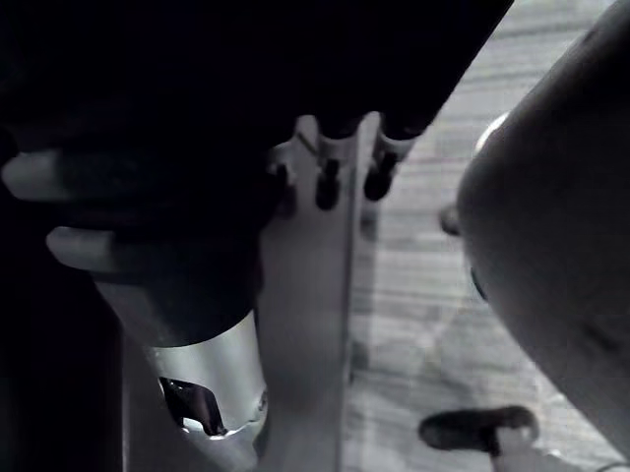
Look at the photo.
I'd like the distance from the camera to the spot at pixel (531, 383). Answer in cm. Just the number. 49.5
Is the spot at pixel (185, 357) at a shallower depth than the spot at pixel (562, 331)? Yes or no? yes
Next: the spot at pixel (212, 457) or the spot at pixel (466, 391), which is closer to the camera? spot at pixel (212, 457)
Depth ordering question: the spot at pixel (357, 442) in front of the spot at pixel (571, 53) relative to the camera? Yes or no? no
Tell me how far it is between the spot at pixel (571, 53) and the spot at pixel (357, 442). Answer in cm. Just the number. 68.0
